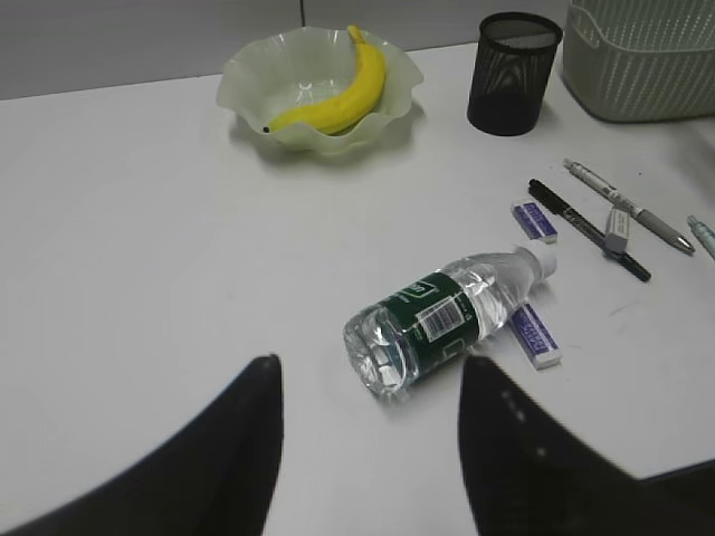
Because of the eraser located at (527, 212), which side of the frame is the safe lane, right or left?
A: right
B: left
B: left
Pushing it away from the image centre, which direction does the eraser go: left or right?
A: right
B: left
A: right
